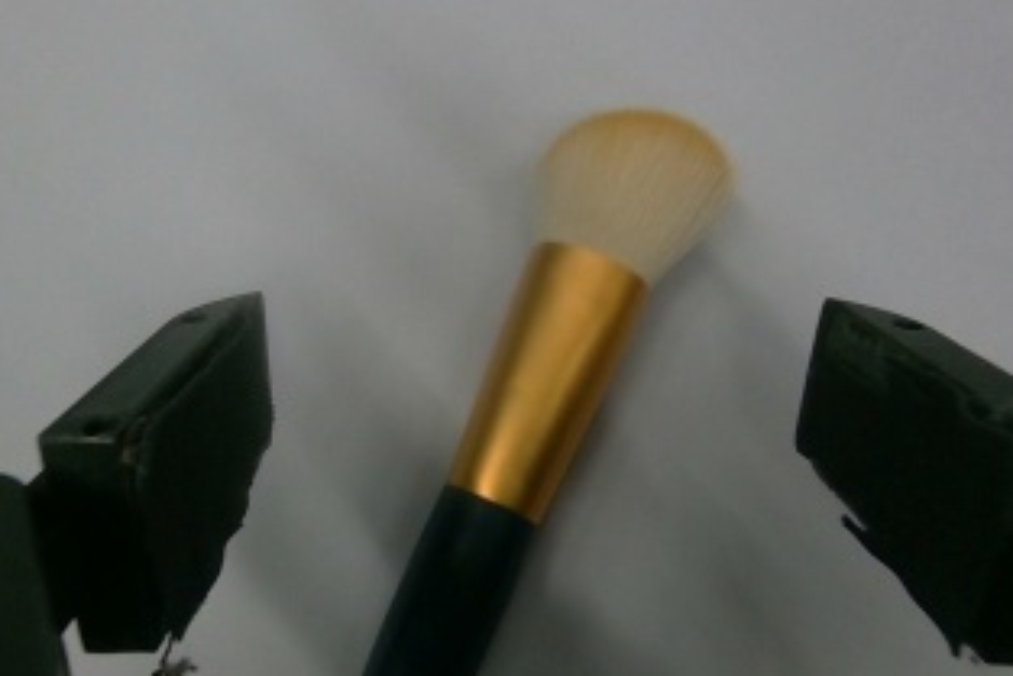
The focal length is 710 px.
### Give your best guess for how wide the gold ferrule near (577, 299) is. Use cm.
1.9

